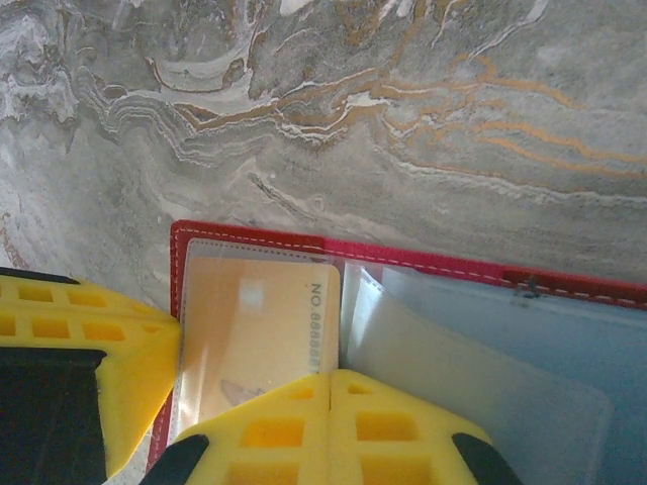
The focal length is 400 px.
Input: Tell me if the spot at pixel (173, 348) is nearer to the camera than 0.05 m. Write 1 for yes and 0 for no.
Output: 0
Input: Depth reading at the spot at pixel (114, 222)? Reply in plain English.
Output: The range from the camera to the spot at pixel (114, 222) is 0.155 m.
Input: Determine the distance from the spot at pixel (173, 348) to the spot at pixel (114, 222). Reply in plain English.
Output: The direct distance between the spot at pixel (173, 348) and the spot at pixel (114, 222) works out to 0.065 m.
Input: At what distance from the camera does the spot at pixel (110, 125) appear? Reply in plain English.
Output: By my estimate, the spot at pixel (110, 125) is 0.155 m from the camera.
Input: From this vantage point, how far off is the spot at pixel (50, 350)? Reply in plain English.
Output: From the lens, the spot at pixel (50, 350) is about 0.086 m away.
Input: How far is the spot at pixel (110, 125) away from the spot at pixel (50, 350)? Reply in plain English.
Output: The straight-line distance between the spot at pixel (110, 125) and the spot at pixel (50, 350) is 0.101 m.
Input: How far into the scene is the spot at pixel (413, 167), counting from the camera? Reply in plain English.
Output: From where the picture was taken, the spot at pixel (413, 167) is about 0.088 m away.
Input: 0.04 m: is the spot at pixel (459, 371) farther than that from the camera? Write 1 for yes and 0 for no.
Output: 1
